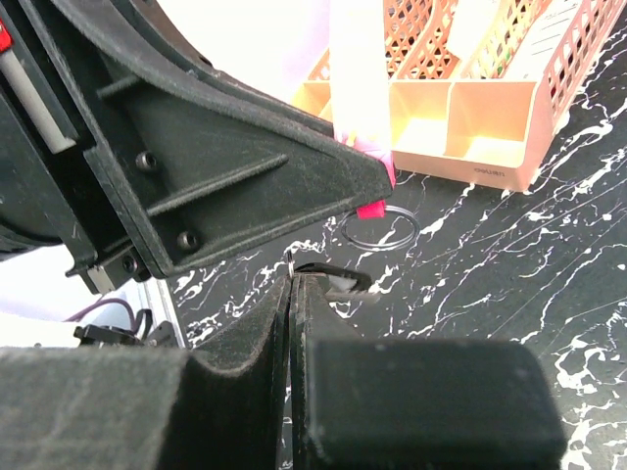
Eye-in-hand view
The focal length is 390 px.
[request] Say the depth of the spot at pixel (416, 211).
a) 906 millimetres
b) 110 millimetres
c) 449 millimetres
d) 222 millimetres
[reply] c)
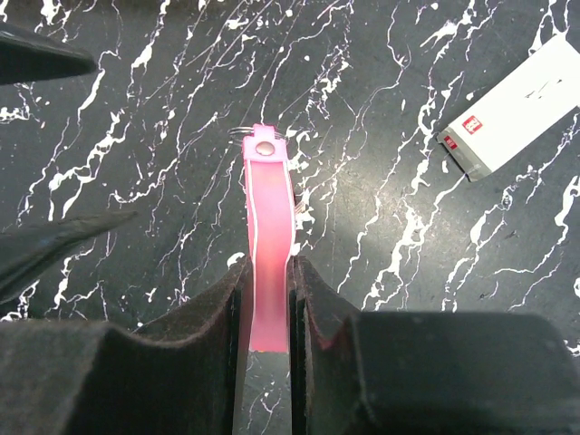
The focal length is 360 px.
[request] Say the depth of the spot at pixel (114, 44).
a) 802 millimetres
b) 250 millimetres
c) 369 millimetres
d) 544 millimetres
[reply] c)
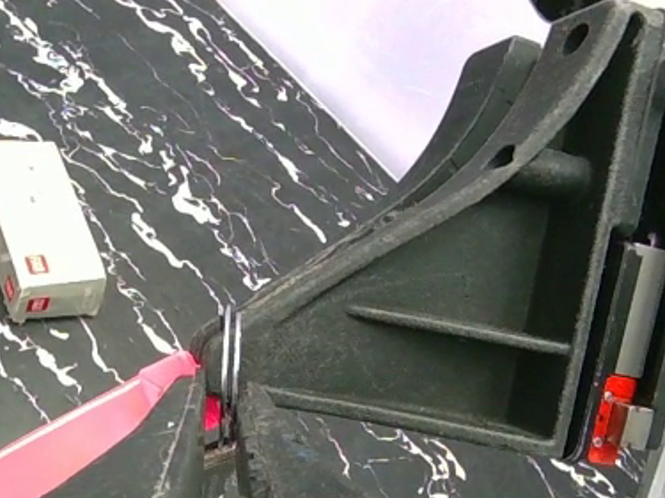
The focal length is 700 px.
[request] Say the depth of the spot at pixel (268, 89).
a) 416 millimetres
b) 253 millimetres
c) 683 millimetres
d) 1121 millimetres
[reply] c)
